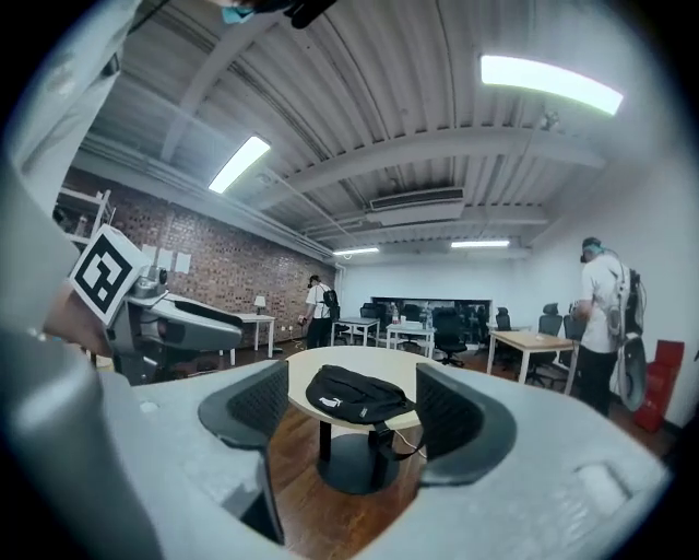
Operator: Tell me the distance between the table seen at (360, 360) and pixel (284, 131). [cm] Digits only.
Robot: 245
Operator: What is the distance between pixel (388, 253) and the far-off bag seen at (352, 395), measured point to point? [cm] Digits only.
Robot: 438
